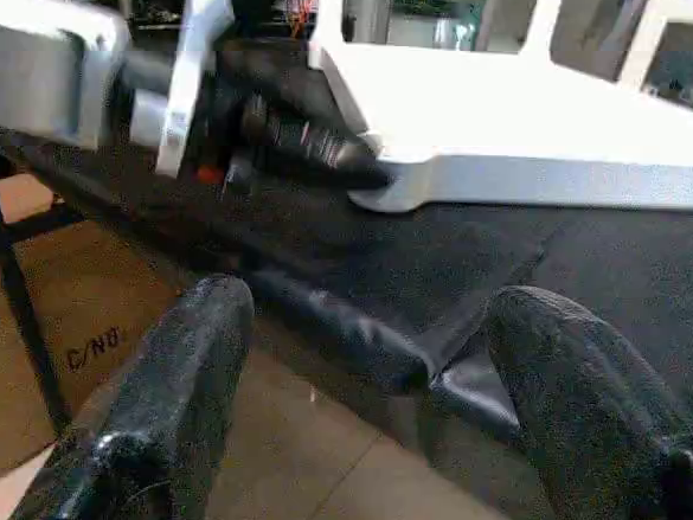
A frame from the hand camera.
### Tell me the distance from the viewpoint to the point at x=528, y=482.
[a] 0.166 meters
[b] 0.334 meters
a

### How far from the camera would you say the point at x=449, y=473 is?
[a] 0.369 meters
[b] 0.193 meters
b

### So how far away from us is the point at x=637, y=428 in this picture?
[a] 0.062 meters
[b] 0.035 meters
a

### Which of these is closer to the viewer: the point at x=162, y=238 or the point at x=186, y=123?
[a] the point at x=162, y=238
[b] the point at x=186, y=123
b

### How distant is the point at x=528, y=482 from the point at x=81, y=13?
[a] 0.456 meters
[b] 0.148 meters
[c] 0.260 meters
c

### Find the distance between the point at x=449, y=473 and the point at x=637, y=428.
[a] 0.146 meters
[b] 0.275 meters
a

### Compute the depth of the point at x=481, y=364 in camera coordinates.
[a] 0.101 meters
[b] 0.185 meters
b

